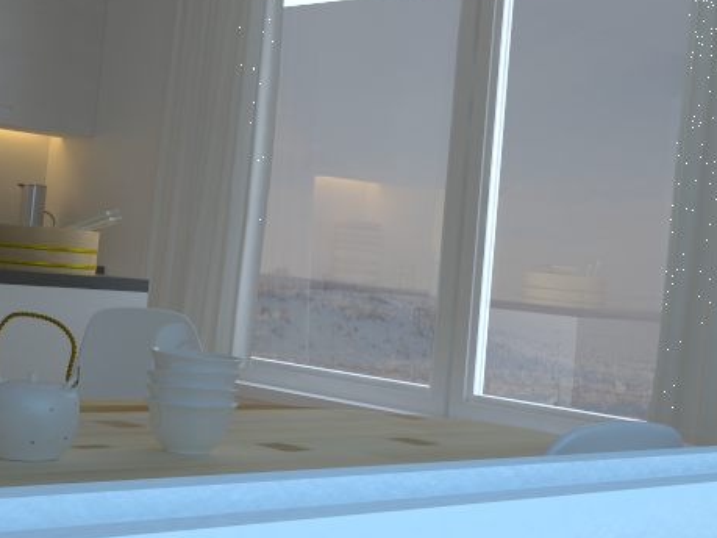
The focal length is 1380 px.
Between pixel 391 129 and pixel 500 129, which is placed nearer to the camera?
pixel 500 129

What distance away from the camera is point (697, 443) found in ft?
13.0

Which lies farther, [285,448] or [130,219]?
[130,219]

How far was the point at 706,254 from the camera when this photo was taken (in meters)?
4.02

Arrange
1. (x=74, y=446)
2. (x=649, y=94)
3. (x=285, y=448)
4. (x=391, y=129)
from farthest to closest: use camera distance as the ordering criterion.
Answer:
(x=391, y=129), (x=649, y=94), (x=285, y=448), (x=74, y=446)

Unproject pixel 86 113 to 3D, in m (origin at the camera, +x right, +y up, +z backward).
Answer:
(-1.28, 0.74, -6.53)

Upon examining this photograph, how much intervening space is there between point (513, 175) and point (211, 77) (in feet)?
5.18

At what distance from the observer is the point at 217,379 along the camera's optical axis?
223 centimetres

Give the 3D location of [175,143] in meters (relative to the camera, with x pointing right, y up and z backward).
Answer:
(-0.79, 0.55, -5.98)

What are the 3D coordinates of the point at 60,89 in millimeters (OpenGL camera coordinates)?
(-1385, 832, -6417)

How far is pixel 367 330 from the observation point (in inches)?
208

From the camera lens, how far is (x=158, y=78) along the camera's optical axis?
6213mm

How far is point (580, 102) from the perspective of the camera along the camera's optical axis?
462 centimetres

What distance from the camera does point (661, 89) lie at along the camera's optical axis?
438 cm

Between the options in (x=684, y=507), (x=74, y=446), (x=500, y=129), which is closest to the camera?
(x=684, y=507)

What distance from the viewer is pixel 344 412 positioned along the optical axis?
307cm

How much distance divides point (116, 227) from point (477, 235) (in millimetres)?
2137

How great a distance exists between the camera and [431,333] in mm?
5047

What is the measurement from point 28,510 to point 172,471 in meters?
1.79

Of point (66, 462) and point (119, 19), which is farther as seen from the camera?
point (119, 19)

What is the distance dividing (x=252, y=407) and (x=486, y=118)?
2.15 meters

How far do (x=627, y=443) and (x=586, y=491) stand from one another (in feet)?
3.95

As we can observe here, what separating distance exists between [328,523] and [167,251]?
5650mm
